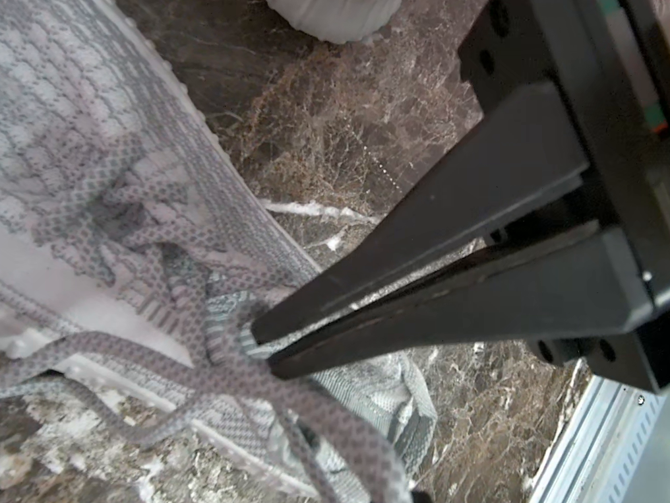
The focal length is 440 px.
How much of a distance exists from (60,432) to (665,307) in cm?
19.3

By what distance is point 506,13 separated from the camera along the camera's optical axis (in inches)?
3.54

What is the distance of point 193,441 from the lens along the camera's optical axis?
19.4 cm

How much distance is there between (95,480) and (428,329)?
0.494 feet

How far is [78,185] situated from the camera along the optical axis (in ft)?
0.464

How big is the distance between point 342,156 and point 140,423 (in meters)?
0.137

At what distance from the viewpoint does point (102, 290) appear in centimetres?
14.2

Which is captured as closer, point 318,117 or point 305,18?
point 305,18

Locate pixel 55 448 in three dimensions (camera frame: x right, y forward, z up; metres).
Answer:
(-0.097, 0.172, -0.065)

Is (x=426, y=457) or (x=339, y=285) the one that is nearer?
(x=339, y=285)

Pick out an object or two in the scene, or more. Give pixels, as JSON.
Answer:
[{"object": "grey-white lace", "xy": [228, 383]}]

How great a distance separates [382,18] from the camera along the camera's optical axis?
19.5 cm

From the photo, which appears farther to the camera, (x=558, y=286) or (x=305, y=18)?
(x=305, y=18)

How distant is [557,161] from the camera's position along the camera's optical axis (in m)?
0.081

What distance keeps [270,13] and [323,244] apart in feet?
0.321

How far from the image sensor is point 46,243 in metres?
0.136

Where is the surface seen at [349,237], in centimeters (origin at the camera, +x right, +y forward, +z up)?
(0.9, 22.5, 0.6)

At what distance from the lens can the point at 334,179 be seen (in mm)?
220
